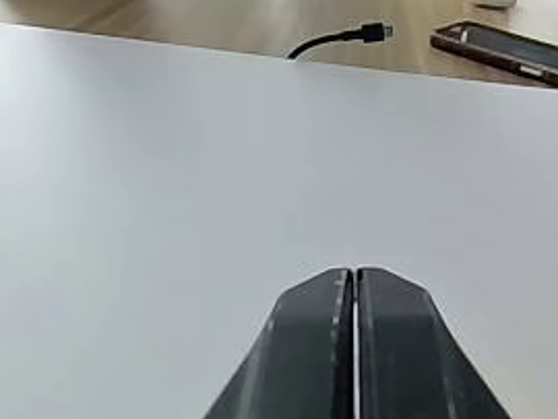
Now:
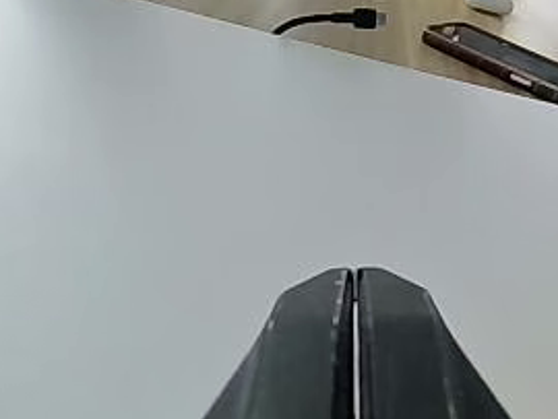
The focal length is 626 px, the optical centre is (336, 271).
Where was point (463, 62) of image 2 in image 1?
[472, 61]
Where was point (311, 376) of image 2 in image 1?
on the gripper
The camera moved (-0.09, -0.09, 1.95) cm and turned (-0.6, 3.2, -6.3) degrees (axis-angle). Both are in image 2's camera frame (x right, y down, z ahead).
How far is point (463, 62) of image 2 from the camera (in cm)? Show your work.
Match in image 1: (472, 61)
Lens distortion: small
Without the rotation = (472, 61) rotated by (0.6, -3.2, 6.3) degrees = (459, 70)
Disparity in y = 70 - 62 = 8 px, too small to triangulate
Depth by eye: about 52.2 cm
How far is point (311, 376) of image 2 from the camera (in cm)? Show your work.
Match in image 1: it moves with the camera, so can't triangulate
Depth by eye: about 7.0 cm
